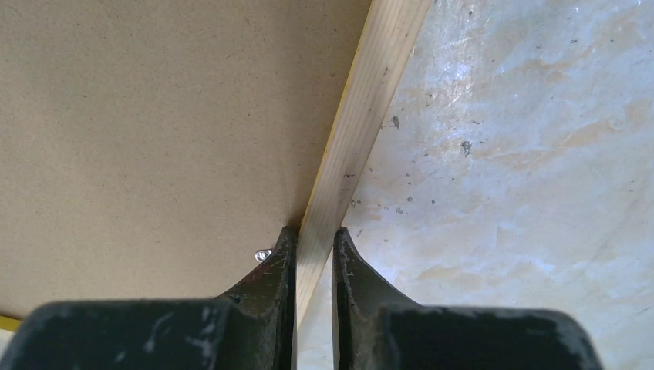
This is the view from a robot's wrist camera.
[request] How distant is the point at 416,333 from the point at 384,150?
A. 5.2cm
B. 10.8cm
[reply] B. 10.8cm
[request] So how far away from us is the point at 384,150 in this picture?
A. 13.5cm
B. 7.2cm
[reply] A. 13.5cm
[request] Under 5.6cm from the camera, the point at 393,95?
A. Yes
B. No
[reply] B. No
